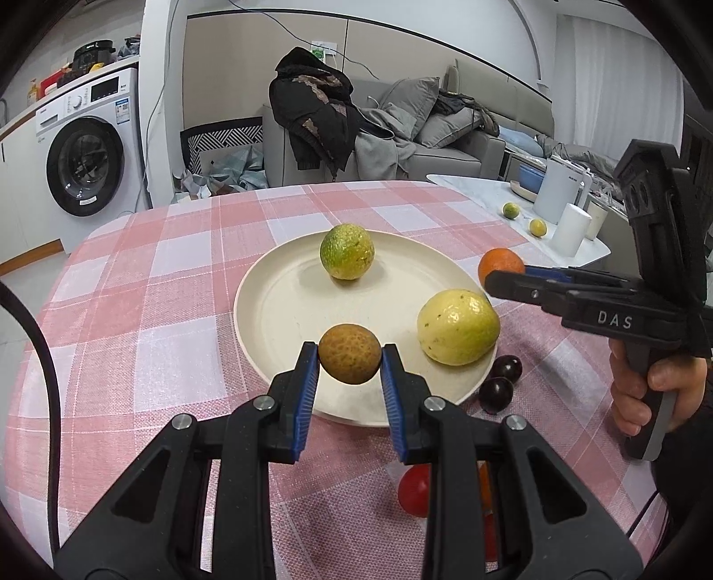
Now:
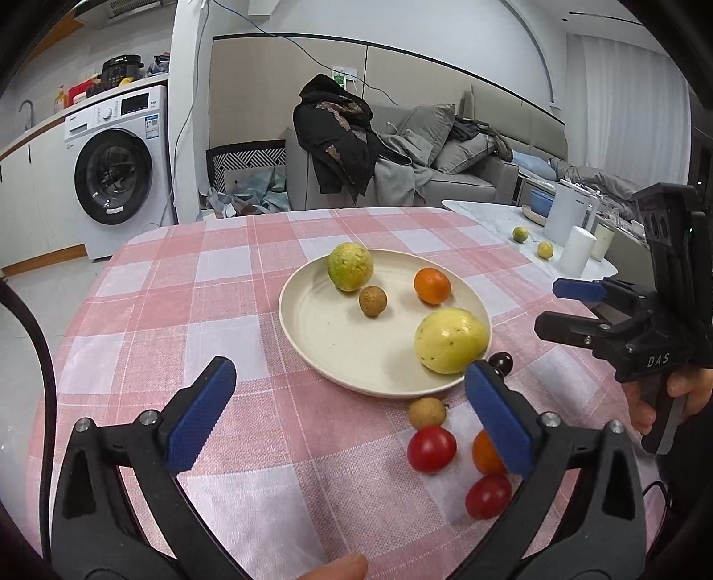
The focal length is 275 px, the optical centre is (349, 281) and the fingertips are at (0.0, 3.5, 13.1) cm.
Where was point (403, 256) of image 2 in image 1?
[389, 237]
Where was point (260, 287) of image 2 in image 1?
[219, 280]
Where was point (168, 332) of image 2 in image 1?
[119, 342]
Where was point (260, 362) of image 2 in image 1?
[216, 376]
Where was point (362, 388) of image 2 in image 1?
[341, 417]
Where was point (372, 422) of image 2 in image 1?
[354, 454]
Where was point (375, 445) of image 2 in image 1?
[359, 482]
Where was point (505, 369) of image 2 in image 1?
[512, 375]
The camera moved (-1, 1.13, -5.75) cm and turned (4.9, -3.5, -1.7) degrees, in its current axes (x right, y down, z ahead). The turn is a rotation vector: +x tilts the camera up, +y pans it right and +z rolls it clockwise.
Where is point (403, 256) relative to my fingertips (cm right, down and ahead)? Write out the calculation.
Same point in image 1: (389, 237)
Lens distortion: small
Without the rotation = (389, 237) rotated by (-4.9, 3.5, 1.7) degrees = (407, 262)
Shift in y = 262 − 256 = 6 px, too small to triangulate
Estimated depth ≈ 37.5 cm
Right of the camera ≈ 7.5 cm
Down from the camera ≈ -3.5 cm
Offset = (right, down, depth) − fingertips = (7.5, -3.5, 37.5) − (0.0, 3.5, 13.1) = (7.5, -7.0, 24.4) cm
Between the fingers? no
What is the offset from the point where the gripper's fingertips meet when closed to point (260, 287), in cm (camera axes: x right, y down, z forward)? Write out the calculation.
Same point in image 1: (219, 280)
Lens distortion: too large to triangulate
Estimated depth ≈ 34.0 cm
Right of the camera ≈ -11.5 cm
Down from the camera ≈ 0.8 cm
Offset = (right, down, depth) − fingertips = (-11.5, 0.8, 34.0) − (0.0, 3.5, 13.1) = (-11.5, -2.7, 20.9) cm
Between the fingers? no
